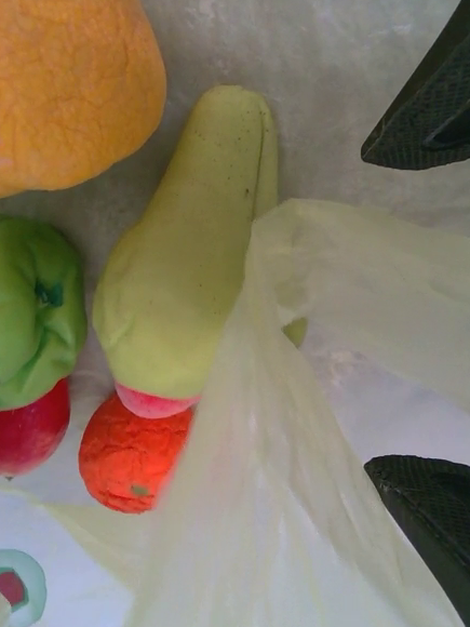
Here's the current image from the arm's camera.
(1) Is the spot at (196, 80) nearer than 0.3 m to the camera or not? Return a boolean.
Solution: True
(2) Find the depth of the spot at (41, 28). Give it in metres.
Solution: 0.079 m
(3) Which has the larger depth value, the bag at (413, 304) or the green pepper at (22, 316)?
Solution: The bag
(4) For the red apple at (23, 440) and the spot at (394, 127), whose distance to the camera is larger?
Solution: The red apple at (23, 440)
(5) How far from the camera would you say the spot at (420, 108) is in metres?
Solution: 0.068 m
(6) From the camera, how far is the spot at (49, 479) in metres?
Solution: 0.297 m
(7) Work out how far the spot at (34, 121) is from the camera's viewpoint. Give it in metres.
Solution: 0.084 m
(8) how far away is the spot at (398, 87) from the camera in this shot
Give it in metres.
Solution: 0.121 m
